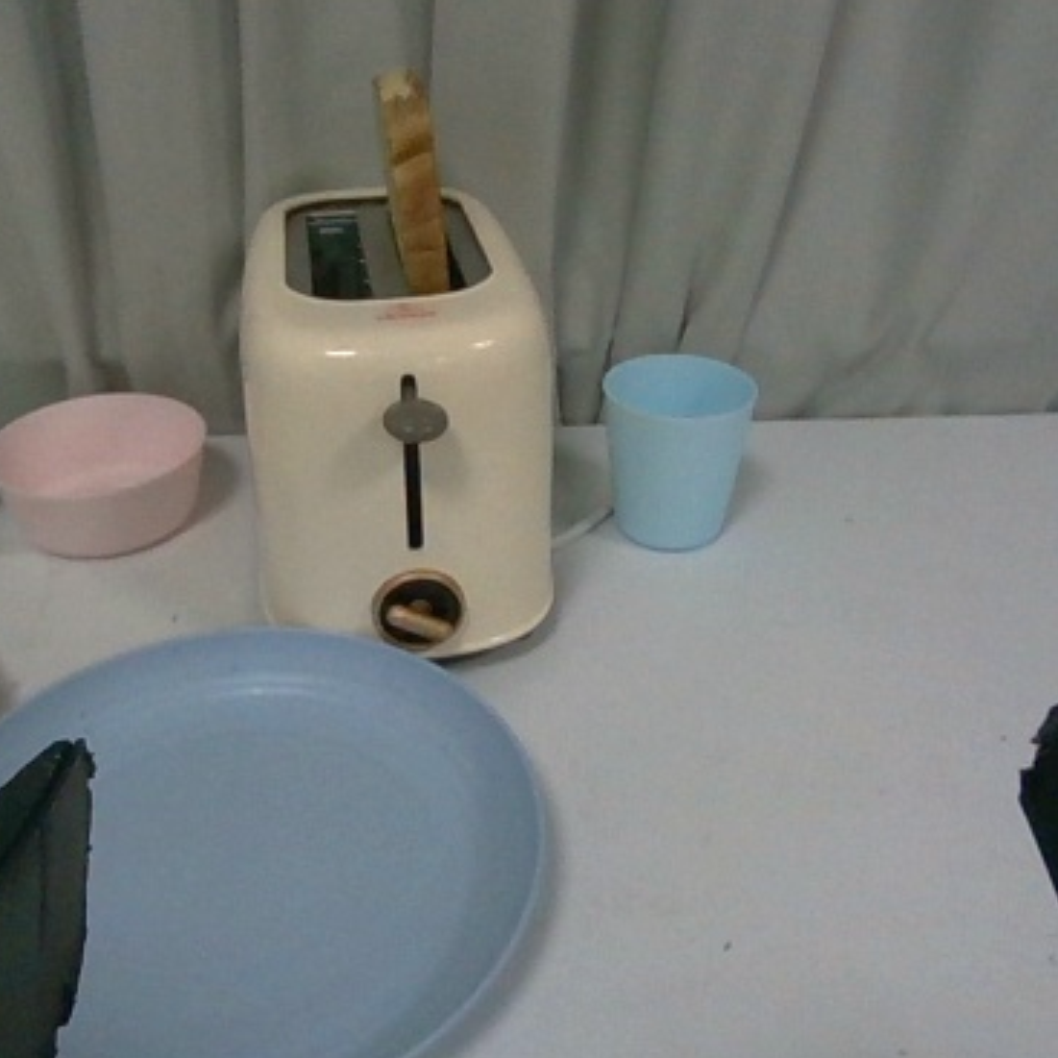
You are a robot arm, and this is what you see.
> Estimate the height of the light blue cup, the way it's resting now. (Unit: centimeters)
8.3
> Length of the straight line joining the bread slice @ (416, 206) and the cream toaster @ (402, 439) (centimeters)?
11.8
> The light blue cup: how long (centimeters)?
9.9
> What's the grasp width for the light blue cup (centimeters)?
6.3
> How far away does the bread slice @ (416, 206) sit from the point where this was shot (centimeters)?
48.6
